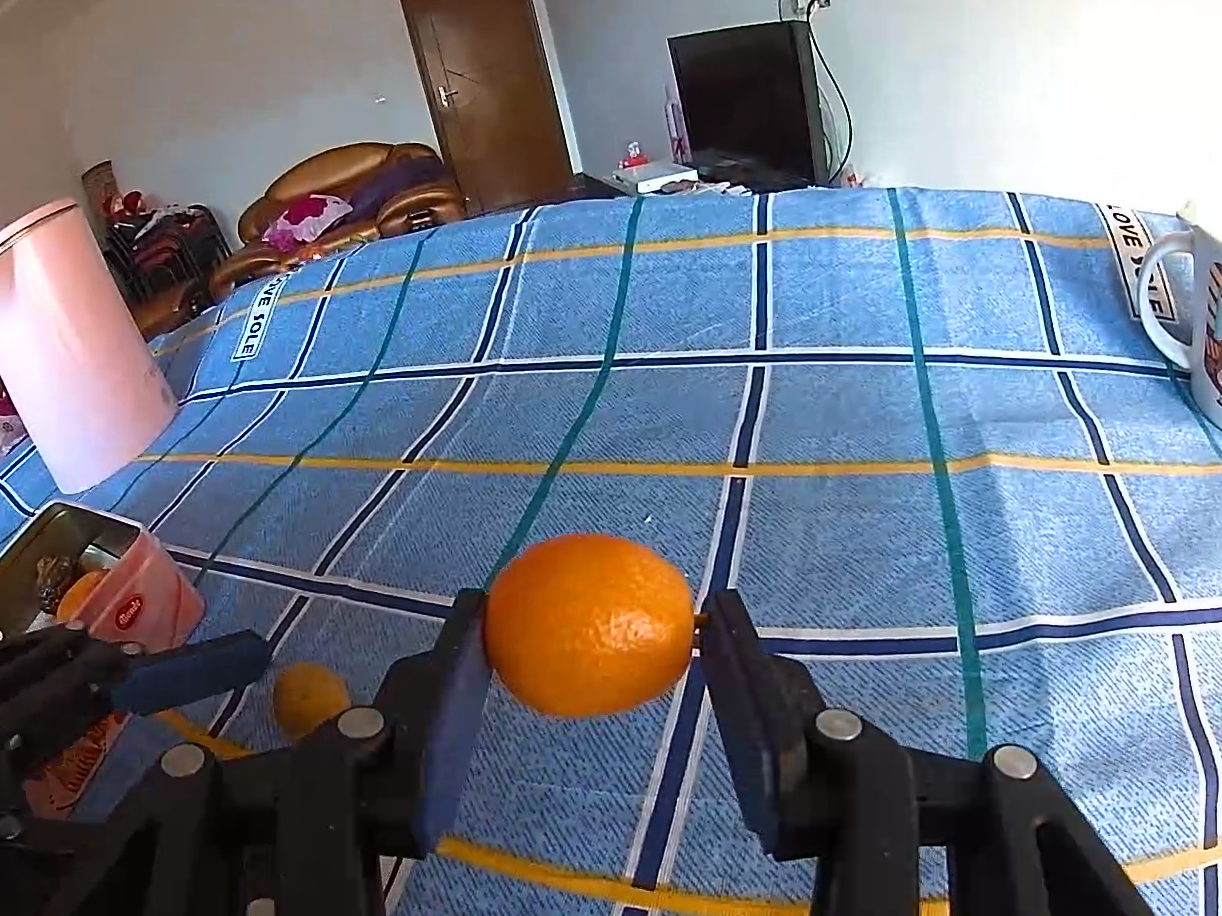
Query: The orange near x=588, y=617: how wide?
Result: 1.5 inches
Query: Depth to the orange near x=588, y=617, please.
Result: 4.0 inches
Query: I want to know how far the plaid cloth near x=905, y=419 is from the camera.
Result: 9.2 inches
